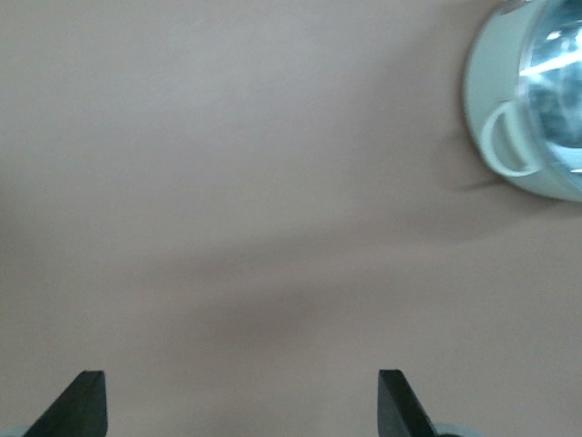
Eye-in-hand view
As far as I can tell, the pot at [579, 93] is 50.6 centimeters from the camera.
From the viewpoint of this photo, pixel [249, 32] is 51.6 centimeters away.
Of pixel [449, 78] and pixel [403, 394], the one nearer the lens is pixel [403, 394].
From where the picture was taken, pixel [315, 78] is about 52.9 centimeters away.
From the viewpoint of this photo, pixel [521, 337] is 59.6 centimeters away.
Pixel [161, 408] is at a depth of 59.2 centimeters.
Relative to the camera, pixel [104, 285] sits at a depth of 56.0 centimeters.
